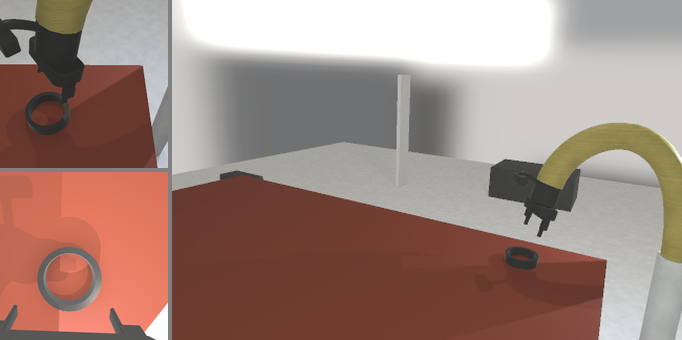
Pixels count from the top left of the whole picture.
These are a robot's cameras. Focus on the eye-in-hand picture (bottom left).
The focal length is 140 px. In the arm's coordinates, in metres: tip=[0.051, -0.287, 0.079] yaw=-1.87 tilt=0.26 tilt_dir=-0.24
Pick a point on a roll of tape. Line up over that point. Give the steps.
Roll of tape: pixel (75, 302)
Where the gripper would land: (64, 288)
Gap right in the image ≈ 0.017 m
Gap up in the image ≈ -0.017 m
Image right, in the arm's axes = (cos(yaw), sin(yaw)) = (cos(-1.87), sin(-1.87)) = (-0.295, -0.956)
Image up, in the arm's axes = (-sin(yaw), cos(yaw)) = (0.956, -0.295)
Move = gap right × image right + gap up × image up = 0.017 × (-0.295, -0.956) + (-0.017) × (0.956, -0.295) = (-0.021, -0.011) m
Goal = tip + move = (0.051, -0.287) + (-0.021, -0.011) = (0.030, -0.298) m
Length of the move = √((-0.021)² + (-0.011)²) = 0.024 m
Lined up already (within 0.02 m)? 0.024 ≥ 0.02, so no
